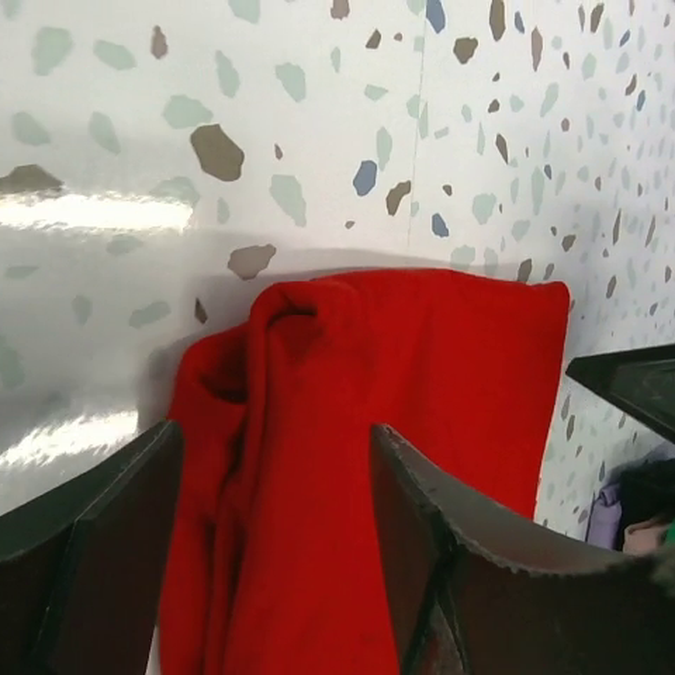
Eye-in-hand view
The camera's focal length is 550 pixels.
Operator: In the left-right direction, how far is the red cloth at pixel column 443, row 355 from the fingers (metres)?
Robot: Right: 0.073 metres.
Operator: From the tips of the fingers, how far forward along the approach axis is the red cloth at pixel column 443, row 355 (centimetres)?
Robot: Roughly 8.4 centimetres.
